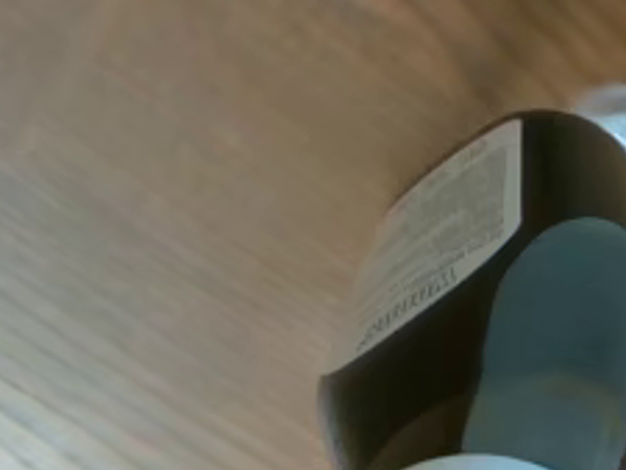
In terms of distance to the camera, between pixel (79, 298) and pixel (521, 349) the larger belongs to pixel (79, 298).
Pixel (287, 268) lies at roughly 0.314 m from the camera.
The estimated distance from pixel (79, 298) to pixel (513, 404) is 0.233 m.
